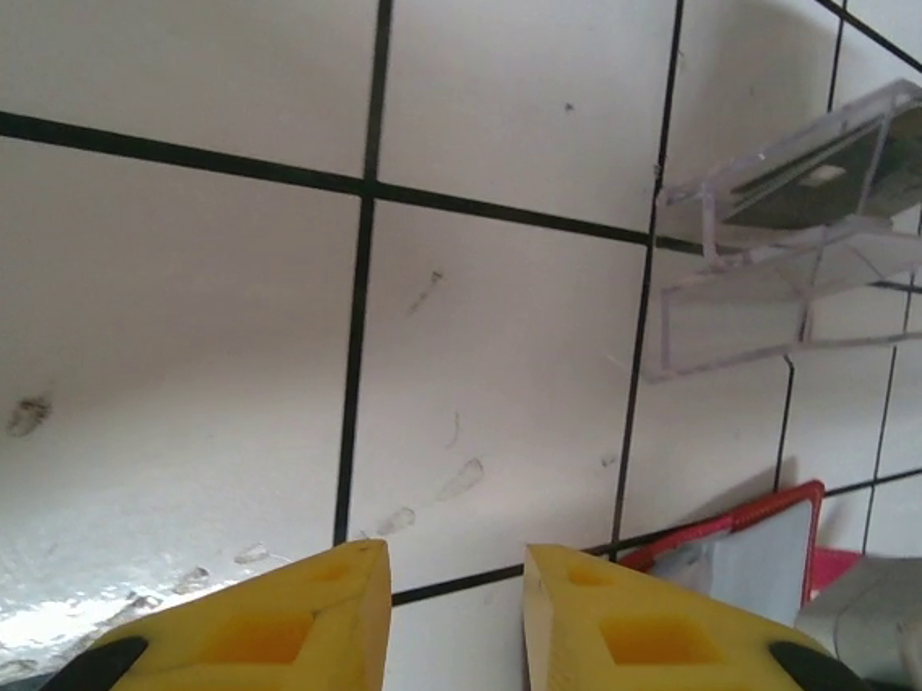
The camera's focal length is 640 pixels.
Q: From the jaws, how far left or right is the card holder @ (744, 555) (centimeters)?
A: 11.1 centimeters to the right
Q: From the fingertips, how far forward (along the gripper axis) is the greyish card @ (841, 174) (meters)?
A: Approx. 0.108 meters
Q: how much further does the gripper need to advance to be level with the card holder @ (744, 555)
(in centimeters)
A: Approx. 11.4 centimeters
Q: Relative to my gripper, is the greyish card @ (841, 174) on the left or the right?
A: Right
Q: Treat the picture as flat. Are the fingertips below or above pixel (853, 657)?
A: Above
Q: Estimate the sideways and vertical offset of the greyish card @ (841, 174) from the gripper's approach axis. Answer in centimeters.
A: 10.6 centimeters to the right, 3.5 centimeters up
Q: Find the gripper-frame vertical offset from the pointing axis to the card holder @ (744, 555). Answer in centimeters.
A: 11.1 centimeters down
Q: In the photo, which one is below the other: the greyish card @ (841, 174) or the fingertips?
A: The fingertips
